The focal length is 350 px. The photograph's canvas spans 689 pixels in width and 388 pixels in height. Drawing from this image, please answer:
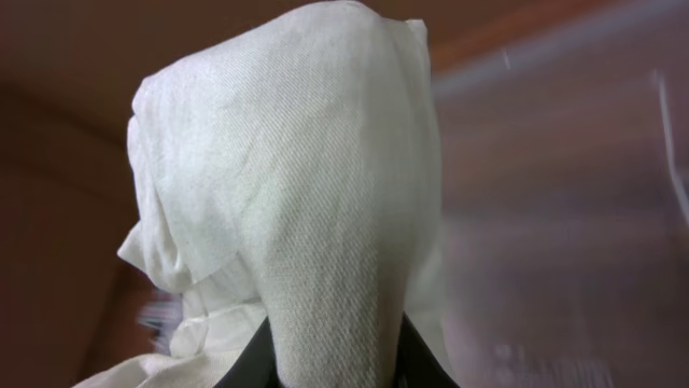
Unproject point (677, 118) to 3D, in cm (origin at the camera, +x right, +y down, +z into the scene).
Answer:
(22.9, -5.1, 23.6)

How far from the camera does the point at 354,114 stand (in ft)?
0.280

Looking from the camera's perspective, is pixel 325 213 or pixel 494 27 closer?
pixel 325 213

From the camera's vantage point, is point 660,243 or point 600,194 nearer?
point 660,243

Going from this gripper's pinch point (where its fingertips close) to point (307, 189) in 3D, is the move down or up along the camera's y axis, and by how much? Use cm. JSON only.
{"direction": "up", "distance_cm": 3.6}

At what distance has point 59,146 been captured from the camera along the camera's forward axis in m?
0.636

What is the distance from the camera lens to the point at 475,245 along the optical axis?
282mm

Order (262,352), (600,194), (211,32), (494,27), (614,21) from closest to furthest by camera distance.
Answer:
1. (262,352)
2. (600,194)
3. (614,21)
4. (494,27)
5. (211,32)

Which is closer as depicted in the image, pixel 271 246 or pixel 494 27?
pixel 271 246

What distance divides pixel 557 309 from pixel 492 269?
49 millimetres

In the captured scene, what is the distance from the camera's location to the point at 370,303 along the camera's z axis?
0.228 feet

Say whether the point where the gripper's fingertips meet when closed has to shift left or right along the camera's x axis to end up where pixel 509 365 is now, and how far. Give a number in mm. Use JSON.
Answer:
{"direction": "right", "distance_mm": 113}

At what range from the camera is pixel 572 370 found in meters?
0.211

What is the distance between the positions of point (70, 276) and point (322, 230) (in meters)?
0.726

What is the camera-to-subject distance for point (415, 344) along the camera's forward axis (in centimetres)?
6.9

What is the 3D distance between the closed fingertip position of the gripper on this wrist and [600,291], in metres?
0.208

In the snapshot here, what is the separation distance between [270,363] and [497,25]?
1.342 ft

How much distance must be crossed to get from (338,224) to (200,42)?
17.58 inches

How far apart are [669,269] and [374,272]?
23.1 cm

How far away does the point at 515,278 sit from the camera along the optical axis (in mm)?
253

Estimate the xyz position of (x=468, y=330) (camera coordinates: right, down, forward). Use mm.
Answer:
(94, 102, 257)

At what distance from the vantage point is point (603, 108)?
0.268 meters

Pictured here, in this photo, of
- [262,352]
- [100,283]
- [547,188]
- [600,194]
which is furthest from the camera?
[100,283]

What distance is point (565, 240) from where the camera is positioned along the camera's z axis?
0.244 m

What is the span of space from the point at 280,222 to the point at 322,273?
0.57 inches

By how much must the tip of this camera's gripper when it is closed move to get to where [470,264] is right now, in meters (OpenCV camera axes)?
(0.104, 0.022, 0.183)

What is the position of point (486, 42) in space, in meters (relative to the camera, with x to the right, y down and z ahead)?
(0.155, -0.161, 0.372)
